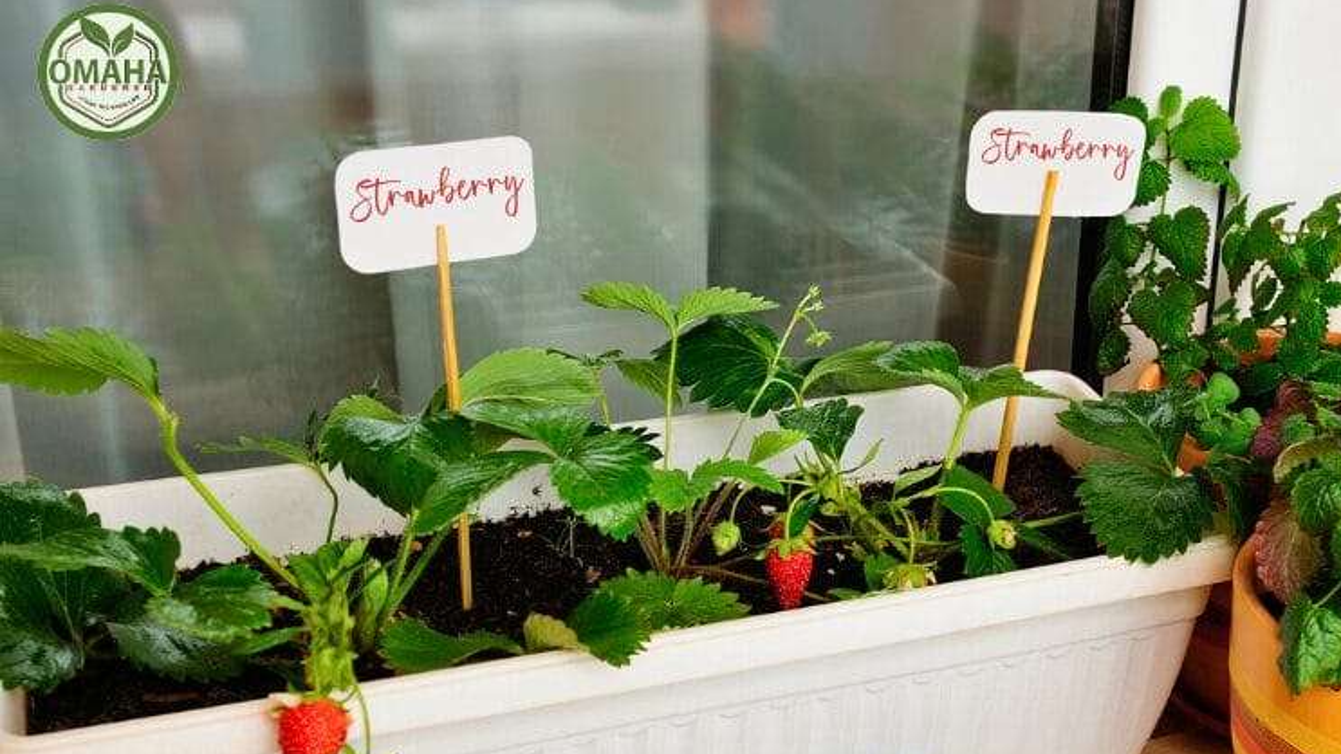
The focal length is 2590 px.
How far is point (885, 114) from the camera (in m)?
1.332
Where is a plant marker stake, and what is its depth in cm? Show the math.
Location: (455, 401)
Edges: (441, 224), (466, 606)
Apparent size = √((466 - 441)² + (606 - 224)²) = 383 px
Physical size ≈ 16.3 cm
Distance from the camera = focal length · physical size / apparent size = 2590 · 16.3 / 383 = 110.2 cm
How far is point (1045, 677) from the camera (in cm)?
117.1
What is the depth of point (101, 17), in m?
1.117
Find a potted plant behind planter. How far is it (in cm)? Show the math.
Location: (1235, 314)
Edges: (1219, 103), (1224, 715)
Apparent size = √((1224 - 1219)² + (715 - 103)²) = 612 px
Physical size ≈ 31.1 cm
Distance from the camera = focal length · physical size / apparent size = 2590 · 31.1 / 612 = 131.6 cm
